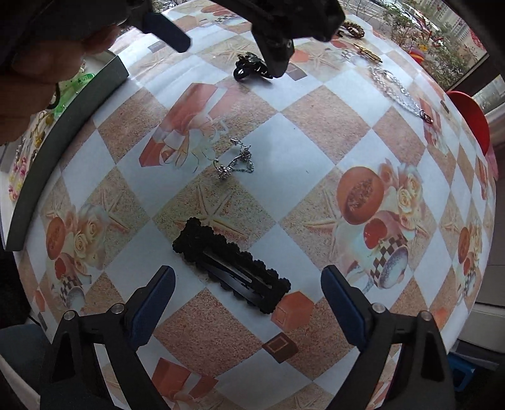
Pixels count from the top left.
Work out how far the black hair clip at (242, 275) is from the camera's viewpoint. [cm] Round it.
Close to 12 centimeters.
Would the black hair clip at (242, 275) make it through a 5.1 centimeters-wide passage?
yes
